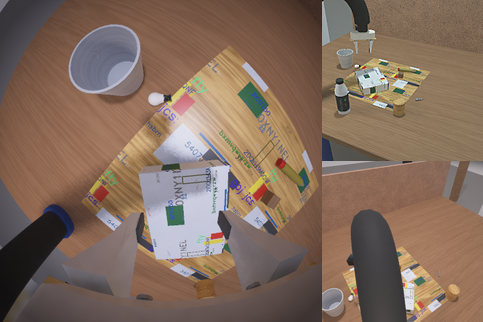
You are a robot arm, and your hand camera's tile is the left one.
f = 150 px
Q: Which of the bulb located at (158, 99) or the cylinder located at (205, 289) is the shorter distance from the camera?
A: bulb
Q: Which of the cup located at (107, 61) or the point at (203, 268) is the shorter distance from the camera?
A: cup located at (107, 61)
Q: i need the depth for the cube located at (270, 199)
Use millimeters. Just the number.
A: 216
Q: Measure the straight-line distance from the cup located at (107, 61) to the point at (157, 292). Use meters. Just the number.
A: 0.579
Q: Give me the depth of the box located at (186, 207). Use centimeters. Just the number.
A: 21.6
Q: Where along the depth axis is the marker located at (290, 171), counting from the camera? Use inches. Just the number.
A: 8.2
